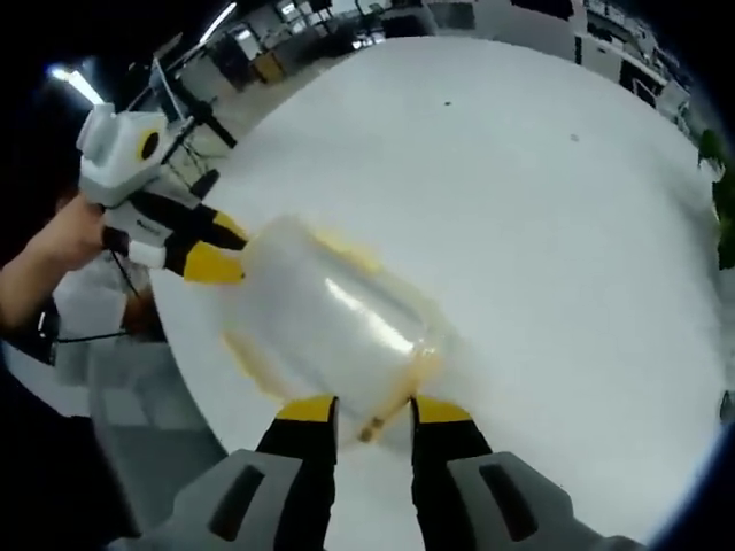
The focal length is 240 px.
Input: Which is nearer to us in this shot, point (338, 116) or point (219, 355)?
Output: point (219, 355)
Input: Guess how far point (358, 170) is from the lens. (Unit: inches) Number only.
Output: 11.7
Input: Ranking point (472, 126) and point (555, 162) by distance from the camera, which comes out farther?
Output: point (472, 126)
